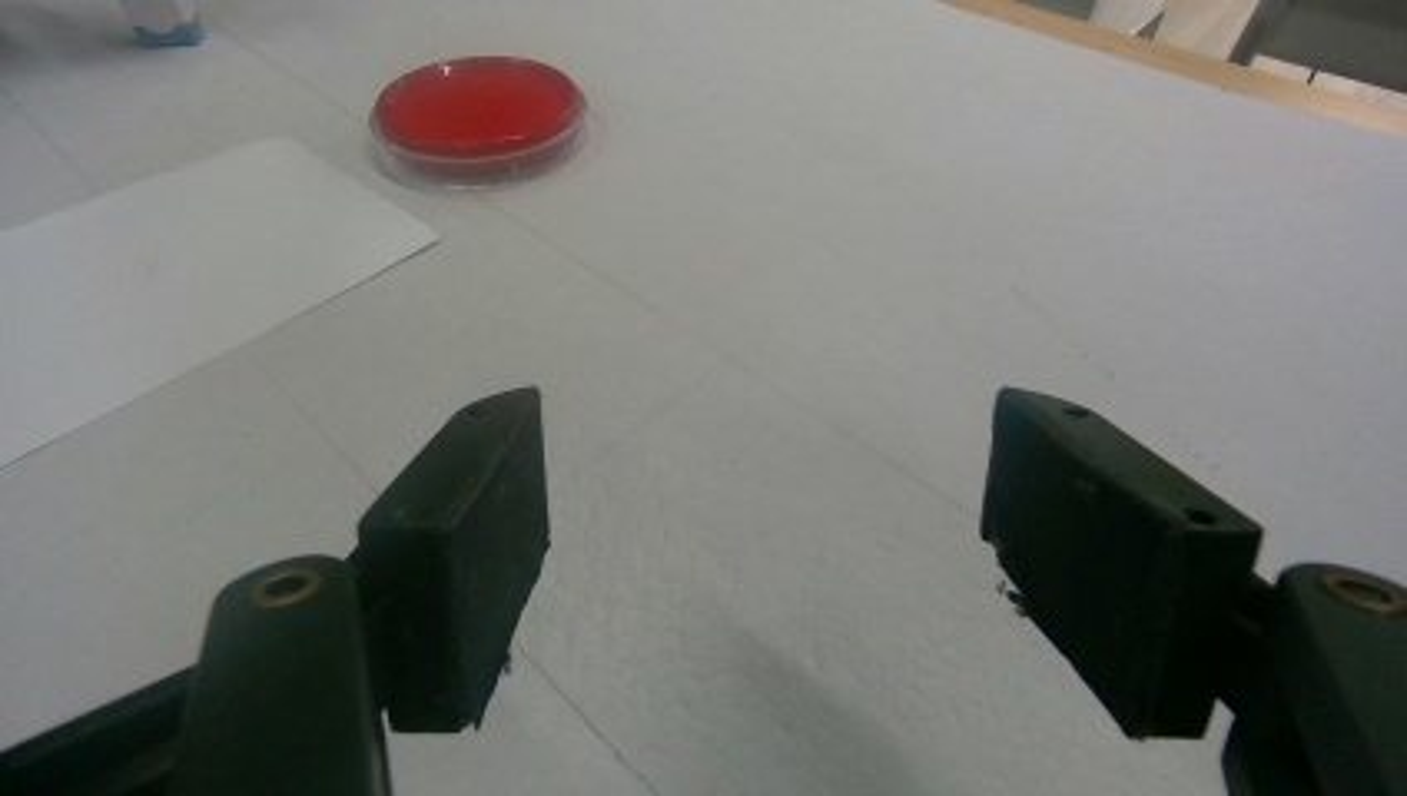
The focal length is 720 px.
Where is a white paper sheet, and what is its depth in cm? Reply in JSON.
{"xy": [164, 273], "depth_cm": 22.1}
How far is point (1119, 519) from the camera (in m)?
0.072
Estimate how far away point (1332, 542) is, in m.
0.165
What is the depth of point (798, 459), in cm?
17.8
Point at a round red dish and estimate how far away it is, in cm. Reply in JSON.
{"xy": [476, 121], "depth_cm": 26.4}
